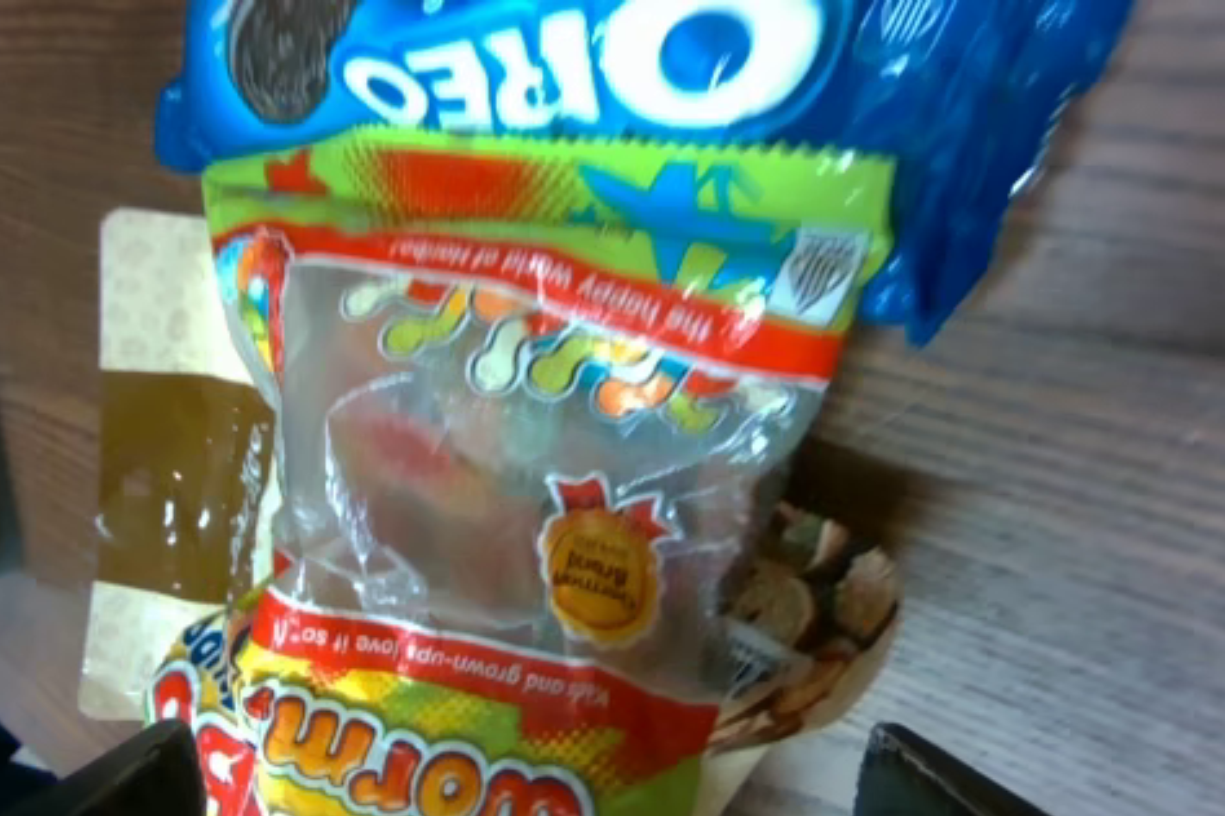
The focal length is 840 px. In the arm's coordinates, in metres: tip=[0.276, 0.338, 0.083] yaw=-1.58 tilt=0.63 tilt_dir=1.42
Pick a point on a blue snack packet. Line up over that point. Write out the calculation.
Blue snack packet: pixel (931, 81)
Going straight down, the gripper lands at: (736, 570)
Offset right in the picture ~ 0.018 m
Offset up in the picture ~ 0.074 m
Picture right, in the arm's axes = (cos(yaw), sin(yaw)) = (cos(-1.58), sin(-1.58)) = (-0.009, -1.000)
Picture up, in the arm's axes = (-sin(yaw), cos(yaw)) = (1.000, -0.009)
Move = offset right * picture right + offset up * picture up = 0.018 * (-0.009, -1.000) + 0.074 * (1.000, -0.009) = (0.074, -0.019) m
Goal = tip + move = (0.276, 0.338) + (0.074, -0.019) = (0.350, 0.319) m
Length of the move = sqrt(0.074**2 + (-0.019)**2) = 0.076 m
Lined up before the move (within 0.02 m)? 0.076 >= 0.02, so no
